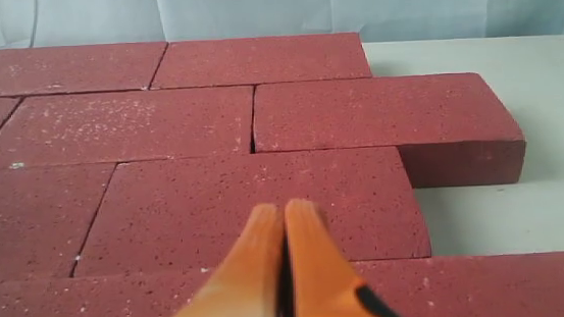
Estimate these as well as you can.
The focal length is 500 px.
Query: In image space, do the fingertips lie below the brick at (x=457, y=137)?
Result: Yes.
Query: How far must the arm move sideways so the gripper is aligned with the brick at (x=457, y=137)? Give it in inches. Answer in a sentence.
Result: Lining my fingers up with the brick at (x=457, y=137) takes a sideways move of 5.9 in right.
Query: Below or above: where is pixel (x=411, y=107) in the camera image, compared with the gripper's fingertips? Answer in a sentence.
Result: In the camera image, pixel (x=411, y=107) is above the gripper's fingertips.
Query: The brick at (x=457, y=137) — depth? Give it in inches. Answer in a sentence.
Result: The brick at (x=457, y=137) is at a depth of 17.1 in.
